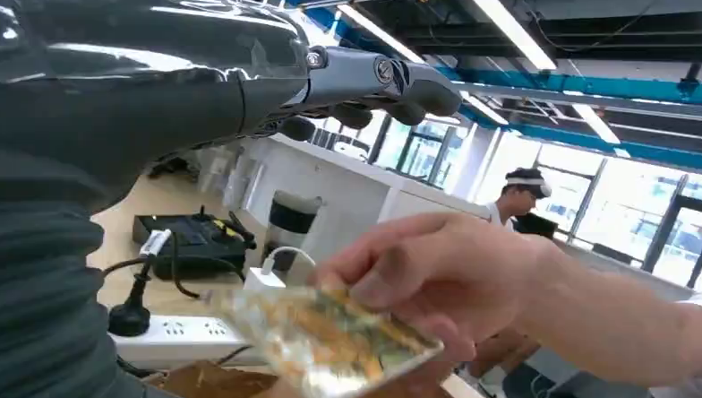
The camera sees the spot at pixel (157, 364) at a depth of 13.6 inches.
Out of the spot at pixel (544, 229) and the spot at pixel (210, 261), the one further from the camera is the spot at pixel (544, 229).
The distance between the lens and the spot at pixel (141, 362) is 13.3 inches.
